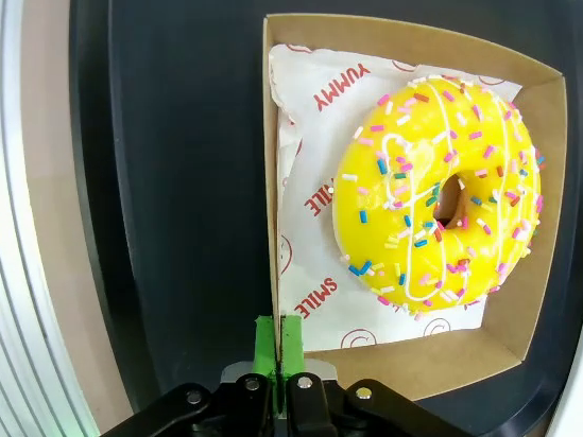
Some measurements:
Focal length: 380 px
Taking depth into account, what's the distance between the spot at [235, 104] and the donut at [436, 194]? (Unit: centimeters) 8.6 cm
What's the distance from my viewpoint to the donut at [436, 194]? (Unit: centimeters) 13.0 cm
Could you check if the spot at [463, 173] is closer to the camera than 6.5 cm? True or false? false
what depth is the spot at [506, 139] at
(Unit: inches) 4.8 in
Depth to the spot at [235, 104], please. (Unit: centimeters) 14.9 cm
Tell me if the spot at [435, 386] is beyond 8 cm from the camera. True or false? true
